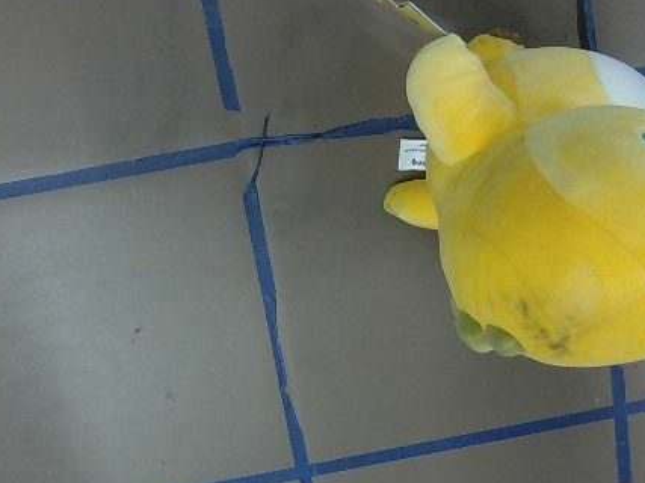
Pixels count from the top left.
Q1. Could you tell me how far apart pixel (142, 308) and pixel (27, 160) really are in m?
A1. 0.119 metres

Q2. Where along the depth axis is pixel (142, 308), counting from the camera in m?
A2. 0.469 metres

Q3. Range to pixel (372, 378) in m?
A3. 0.488 metres

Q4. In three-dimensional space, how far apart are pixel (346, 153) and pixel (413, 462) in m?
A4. 0.227 metres

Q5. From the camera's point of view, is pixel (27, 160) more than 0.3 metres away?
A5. yes

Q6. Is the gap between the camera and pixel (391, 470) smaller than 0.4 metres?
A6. no

